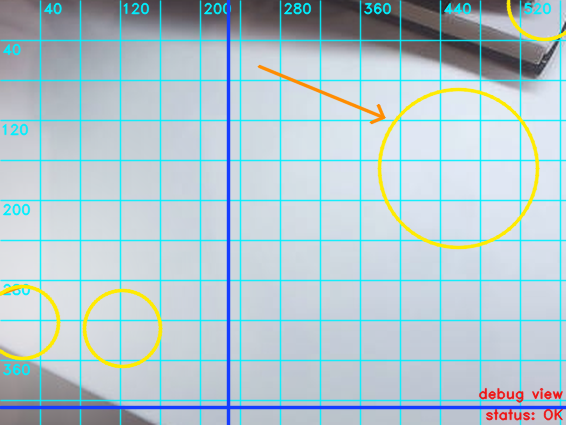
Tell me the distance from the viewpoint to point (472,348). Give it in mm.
The image puts point (472,348) at a depth of 277 mm.
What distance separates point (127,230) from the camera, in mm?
Point (127,230) is at a depth of 322 mm.
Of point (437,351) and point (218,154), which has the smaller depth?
The nearer to the camera, of point (437,351) and point (218,154), is point (437,351).
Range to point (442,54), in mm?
Seen from the camera, point (442,54) lies at a depth of 324 mm.
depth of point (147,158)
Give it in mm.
Measured from the camera, point (147,158) is 334 mm away.
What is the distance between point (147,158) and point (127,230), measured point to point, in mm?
The 3D distance between point (147,158) and point (127,230) comes to 39 mm.
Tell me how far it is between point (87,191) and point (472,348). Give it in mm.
The real-world distance between point (87,191) and point (472,348) is approximately 202 mm.
